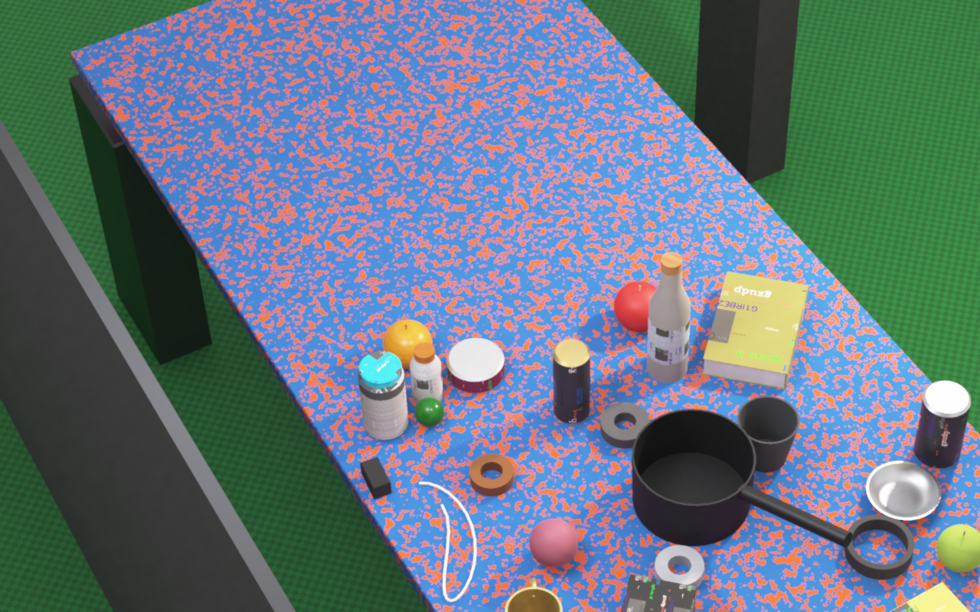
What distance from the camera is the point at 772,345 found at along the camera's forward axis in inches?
128.24

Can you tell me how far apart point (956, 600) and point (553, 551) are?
0.54m

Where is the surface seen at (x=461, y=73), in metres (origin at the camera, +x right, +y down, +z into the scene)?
(-0.048, -0.392, 3.735)

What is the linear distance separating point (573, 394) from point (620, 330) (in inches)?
8.23

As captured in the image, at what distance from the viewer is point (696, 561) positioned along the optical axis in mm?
3020

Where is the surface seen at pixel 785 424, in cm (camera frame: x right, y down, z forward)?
(41.8, 16.8, 314.3)

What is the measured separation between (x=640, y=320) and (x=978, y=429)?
3.456ft

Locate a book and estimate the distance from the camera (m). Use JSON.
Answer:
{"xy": [755, 330], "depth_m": 3.279}

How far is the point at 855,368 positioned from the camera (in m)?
3.27

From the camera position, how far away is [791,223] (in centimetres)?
444.0

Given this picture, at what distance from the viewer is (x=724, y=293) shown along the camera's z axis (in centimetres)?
333.0

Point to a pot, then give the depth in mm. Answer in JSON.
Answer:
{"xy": [704, 481], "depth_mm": 3131}

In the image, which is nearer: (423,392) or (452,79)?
(423,392)

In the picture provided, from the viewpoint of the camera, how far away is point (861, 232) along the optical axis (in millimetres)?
4418

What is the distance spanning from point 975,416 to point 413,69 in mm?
1235

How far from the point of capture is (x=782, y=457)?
311.9 centimetres

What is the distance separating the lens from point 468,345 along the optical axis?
327.6cm

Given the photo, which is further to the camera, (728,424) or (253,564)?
(728,424)

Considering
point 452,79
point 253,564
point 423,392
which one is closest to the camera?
point 253,564
